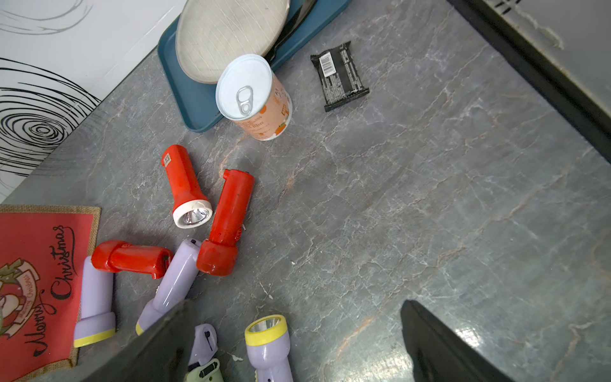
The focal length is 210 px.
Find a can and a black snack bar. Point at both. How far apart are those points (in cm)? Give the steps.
Can: at (253, 100), depth ≈ 23.9 cm
Black snack bar: at (340, 80), depth ≈ 25.7 cm
Gap across the image ≈ 10.5 cm
Depth gap = 25.7 - 23.9 = 1.8 cm
Straight-line distance = sqrt(gap across the image^2 + depth gap^2) = sqrt(10.5^2 + 1.8^2) = 10.7 cm
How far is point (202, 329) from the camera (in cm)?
26.2
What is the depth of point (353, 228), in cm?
24.1
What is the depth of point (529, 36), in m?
0.243
